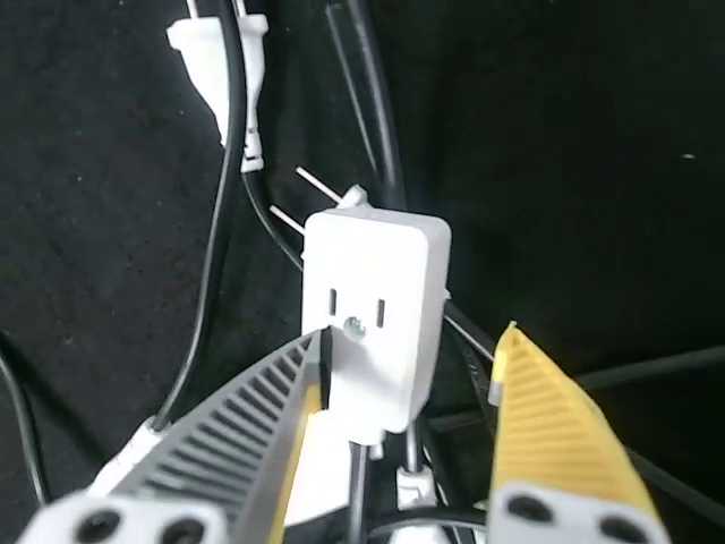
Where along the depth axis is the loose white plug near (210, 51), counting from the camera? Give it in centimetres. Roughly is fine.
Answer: 13 centimetres
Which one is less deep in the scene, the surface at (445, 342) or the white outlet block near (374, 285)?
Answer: The white outlet block near (374, 285)
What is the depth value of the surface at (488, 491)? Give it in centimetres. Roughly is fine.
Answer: 14 centimetres
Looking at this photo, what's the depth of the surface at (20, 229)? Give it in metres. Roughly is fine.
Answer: 0.15 metres
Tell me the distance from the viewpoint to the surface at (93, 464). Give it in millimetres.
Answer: 156 millimetres
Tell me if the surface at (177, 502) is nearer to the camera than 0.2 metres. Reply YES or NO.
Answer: YES
